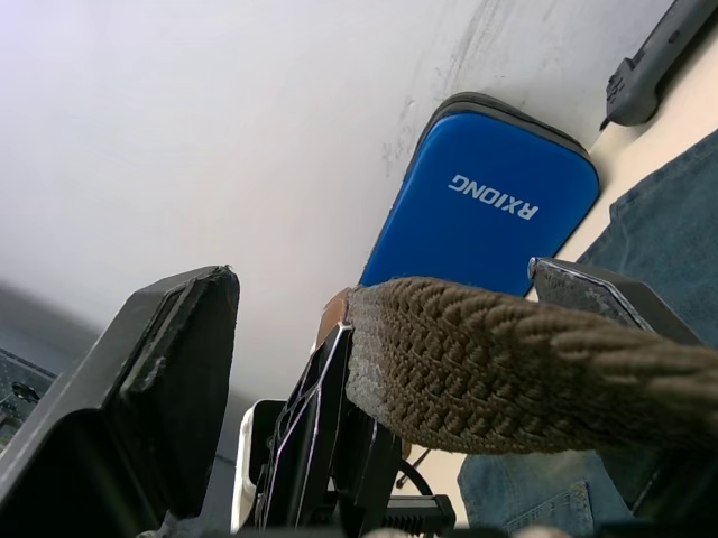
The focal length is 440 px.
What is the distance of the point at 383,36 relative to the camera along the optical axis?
601 mm

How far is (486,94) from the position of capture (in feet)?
1.971

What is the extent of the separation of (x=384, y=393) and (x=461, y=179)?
0.483m

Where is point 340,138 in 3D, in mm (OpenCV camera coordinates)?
(-26, -199, 691)

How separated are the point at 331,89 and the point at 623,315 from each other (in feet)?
2.139

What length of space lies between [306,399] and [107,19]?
2.650 ft

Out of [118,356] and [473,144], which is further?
[473,144]

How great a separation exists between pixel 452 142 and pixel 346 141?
23.1cm

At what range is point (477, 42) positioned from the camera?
22.44 inches

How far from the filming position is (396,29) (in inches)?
23.35

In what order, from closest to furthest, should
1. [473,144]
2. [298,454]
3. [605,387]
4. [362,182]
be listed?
1. [605,387]
2. [298,454]
3. [473,144]
4. [362,182]

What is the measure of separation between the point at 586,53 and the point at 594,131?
0.333ft

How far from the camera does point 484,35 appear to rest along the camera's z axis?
56.4 centimetres

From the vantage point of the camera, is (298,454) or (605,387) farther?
(298,454)

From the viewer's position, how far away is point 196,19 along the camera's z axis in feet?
2.141

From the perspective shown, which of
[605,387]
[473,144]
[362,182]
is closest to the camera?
[605,387]

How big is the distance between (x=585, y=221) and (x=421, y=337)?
532 mm

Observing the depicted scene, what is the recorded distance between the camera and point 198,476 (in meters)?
0.071

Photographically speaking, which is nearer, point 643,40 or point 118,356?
point 118,356

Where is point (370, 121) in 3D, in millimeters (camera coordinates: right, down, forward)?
(21, -218, 665)

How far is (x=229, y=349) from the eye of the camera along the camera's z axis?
90 mm

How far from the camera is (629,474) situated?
2.68 inches

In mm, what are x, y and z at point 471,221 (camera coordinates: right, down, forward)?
(142, -55, 547)
